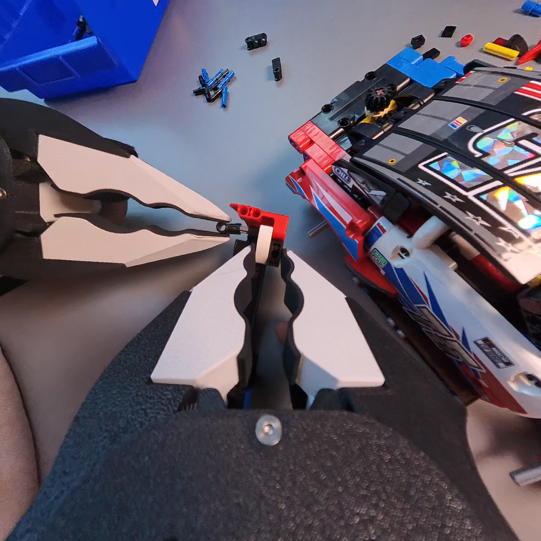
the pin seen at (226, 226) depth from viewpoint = 14.7 centimetres
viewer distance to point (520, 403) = 8.8 centimetres
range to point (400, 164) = 9.8 centimetres
